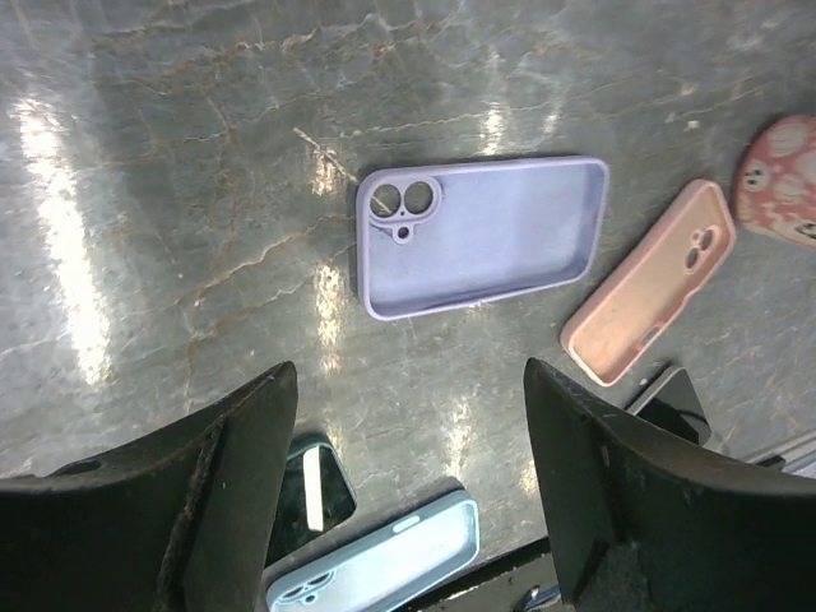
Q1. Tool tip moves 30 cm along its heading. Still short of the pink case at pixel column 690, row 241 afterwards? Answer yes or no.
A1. no

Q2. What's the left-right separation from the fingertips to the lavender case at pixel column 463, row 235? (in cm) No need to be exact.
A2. right: 3 cm

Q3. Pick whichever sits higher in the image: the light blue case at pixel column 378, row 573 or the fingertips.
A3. the fingertips

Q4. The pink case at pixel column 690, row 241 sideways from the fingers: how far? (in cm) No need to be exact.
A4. right: 20 cm

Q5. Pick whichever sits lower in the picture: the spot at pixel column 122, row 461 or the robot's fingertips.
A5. the spot at pixel column 122, row 461

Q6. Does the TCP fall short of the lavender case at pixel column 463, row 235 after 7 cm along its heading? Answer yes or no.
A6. yes

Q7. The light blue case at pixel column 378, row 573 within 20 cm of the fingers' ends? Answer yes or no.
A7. no

